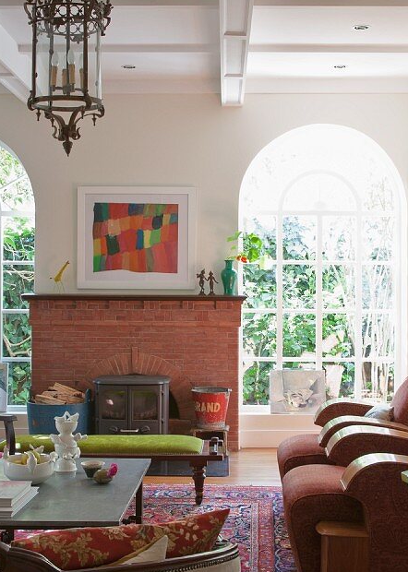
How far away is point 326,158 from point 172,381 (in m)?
2.54

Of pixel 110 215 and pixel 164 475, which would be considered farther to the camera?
pixel 110 215

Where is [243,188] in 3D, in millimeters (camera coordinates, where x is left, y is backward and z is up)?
(-340, -7247, 840)

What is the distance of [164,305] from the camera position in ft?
23.3

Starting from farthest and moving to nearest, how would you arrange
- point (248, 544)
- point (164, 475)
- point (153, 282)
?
1. point (153, 282)
2. point (164, 475)
3. point (248, 544)

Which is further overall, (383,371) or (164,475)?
(383,371)

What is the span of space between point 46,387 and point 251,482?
2113 mm

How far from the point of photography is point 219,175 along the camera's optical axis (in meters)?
7.23

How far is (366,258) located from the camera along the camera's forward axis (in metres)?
7.71

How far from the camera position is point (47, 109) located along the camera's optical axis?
3.37 m

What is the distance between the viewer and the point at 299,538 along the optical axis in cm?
390

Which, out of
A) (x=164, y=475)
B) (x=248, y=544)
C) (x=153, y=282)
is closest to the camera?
(x=248, y=544)

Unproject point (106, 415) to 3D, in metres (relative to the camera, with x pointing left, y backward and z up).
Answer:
(0.78, -6.74, -1.05)

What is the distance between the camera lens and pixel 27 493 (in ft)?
12.4

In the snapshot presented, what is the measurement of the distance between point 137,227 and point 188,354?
118 cm

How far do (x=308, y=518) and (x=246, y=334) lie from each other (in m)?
3.82

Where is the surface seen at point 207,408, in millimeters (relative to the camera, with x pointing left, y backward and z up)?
(-26, -6686, -981)

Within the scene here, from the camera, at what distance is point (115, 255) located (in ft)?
23.7

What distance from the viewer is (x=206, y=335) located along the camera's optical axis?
23.2 feet

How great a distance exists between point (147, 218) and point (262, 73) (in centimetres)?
155

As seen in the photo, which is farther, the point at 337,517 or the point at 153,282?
the point at 153,282

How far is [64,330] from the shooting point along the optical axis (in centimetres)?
715

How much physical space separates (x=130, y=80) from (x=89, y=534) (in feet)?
18.3
